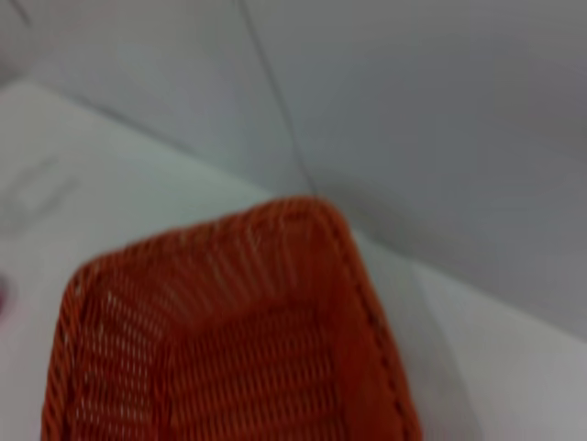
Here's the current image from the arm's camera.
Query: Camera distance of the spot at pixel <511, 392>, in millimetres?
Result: 367 mm
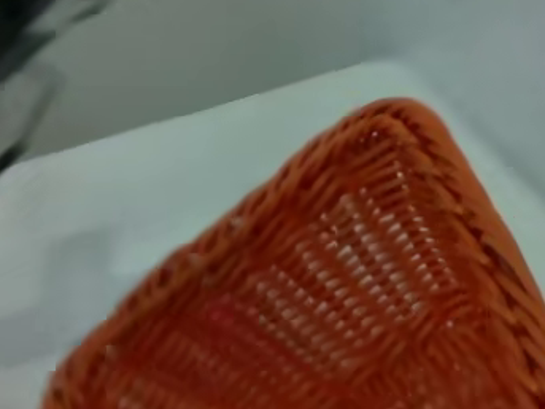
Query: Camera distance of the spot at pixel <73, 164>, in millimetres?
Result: 883 mm
